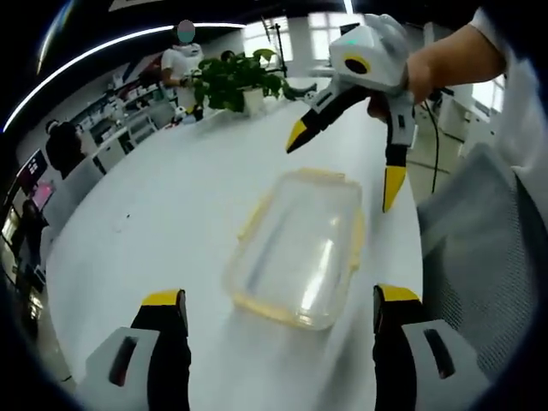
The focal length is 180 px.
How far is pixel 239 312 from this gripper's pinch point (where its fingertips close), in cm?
10.5

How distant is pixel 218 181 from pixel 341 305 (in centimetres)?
32.1

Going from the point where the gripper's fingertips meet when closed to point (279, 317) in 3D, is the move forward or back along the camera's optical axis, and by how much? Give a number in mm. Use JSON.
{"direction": "forward", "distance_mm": 53}

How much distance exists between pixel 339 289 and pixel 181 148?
2.021 ft

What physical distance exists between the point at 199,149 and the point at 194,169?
0.395ft

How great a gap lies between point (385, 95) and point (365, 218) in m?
0.179

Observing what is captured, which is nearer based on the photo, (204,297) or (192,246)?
(204,297)

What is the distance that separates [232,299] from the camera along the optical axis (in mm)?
197

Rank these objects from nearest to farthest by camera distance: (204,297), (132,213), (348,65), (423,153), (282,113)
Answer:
(348,65), (204,297), (132,213), (282,113), (423,153)

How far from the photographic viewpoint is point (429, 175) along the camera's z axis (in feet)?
4.600

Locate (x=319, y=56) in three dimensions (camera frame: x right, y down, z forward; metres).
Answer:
(1.051, -3.847, 3.373)

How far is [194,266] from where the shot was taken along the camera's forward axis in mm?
233

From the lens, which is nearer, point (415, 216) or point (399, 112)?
point (399, 112)

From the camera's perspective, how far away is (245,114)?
0.684 metres

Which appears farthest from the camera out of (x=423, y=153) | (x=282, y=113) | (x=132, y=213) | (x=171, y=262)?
(x=423, y=153)

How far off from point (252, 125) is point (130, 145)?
8.316 feet

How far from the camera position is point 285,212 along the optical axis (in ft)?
0.932

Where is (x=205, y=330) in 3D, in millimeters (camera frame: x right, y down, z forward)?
(-89, 150, 168)

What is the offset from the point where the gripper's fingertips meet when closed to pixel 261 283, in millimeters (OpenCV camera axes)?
(-19, 45, 85)

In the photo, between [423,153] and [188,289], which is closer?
[188,289]

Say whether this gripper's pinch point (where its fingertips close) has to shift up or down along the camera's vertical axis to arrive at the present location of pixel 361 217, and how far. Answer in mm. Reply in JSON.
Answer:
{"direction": "up", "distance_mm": 34}

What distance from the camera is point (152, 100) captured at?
2.855m

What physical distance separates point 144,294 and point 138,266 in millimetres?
61

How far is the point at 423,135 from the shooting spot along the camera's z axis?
201.8cm

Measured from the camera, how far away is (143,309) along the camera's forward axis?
6.3 cm

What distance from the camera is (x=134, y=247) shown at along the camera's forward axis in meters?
0.266

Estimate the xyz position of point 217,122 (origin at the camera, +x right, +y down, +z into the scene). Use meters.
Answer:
(-0.260, -0.356, 0.677)
